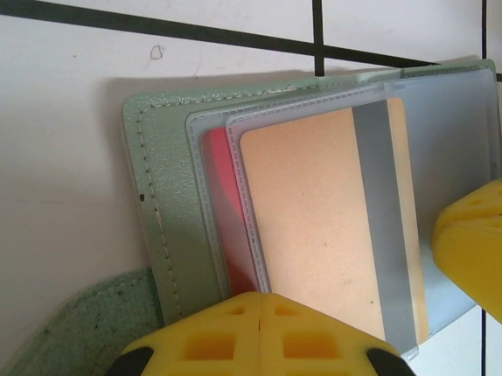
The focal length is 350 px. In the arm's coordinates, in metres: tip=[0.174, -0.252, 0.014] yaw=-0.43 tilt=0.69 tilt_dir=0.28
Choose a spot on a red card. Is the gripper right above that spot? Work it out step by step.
Red card: pixel (226, 208)
Spot straight below the gripper: (247, 302)
Offset right in the image: about -0.011 m
Offset up in the image: about 0.028 m
Image right, in the arm's axes = (cos(yaw), sin(yaw)) = (cos(-0.43), sin(-0.43)) = (0.909, -0.417)
Image up, in the arm's axes = (-sin(yaw), cos(yaw)) = (0.417, 0.909)
Move = offset right * image right + offset up * image up = -0.011 * (0.909, -0.417) + 0.028 * (0.417, 0.909) = (0.002, 0.030) m
New position = tip + move = (0.174, -0.252) + (0.002, 0.030) = (0.176, -0.222) m
Length of the move = sqrt(0.002^2 + 0.030^2) = 0.030 m
Lined up (within 0.02 m)? 0.030 >= 0.02, so no
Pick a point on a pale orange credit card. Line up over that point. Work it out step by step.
Pale orange credit card: pixel (317, 217)
Spot straight below the gripper: (247, 302)
Offset right in the image: about 0.017 m
Offset up in the image: about 0.024 m
Image right, in the arm's axes = (cos(yaw), sin(yaw)) = (cos(-0.43), sin(-0.43)) = (0.909, -0.417)
Image up, in the arm's axes = (-sin(yaw), cos(yaw)) = (0.417, 0.909)
Move = offset right * image right + offset up * image up = 0.017 * (0.909, -0.417) + 0.024 * (0.417, 0.909) = (0.025, 0.015) m
New position = tip + move = (0.174, -0.252) + (0.025, 0.015) = (0.199, -0.237) m
Length of the move = sqrt(0.025^2 + 0.015^2) = 0.029 m
Lined up before the move (within 0.02 m)? 0.029 >= 0.02, so no
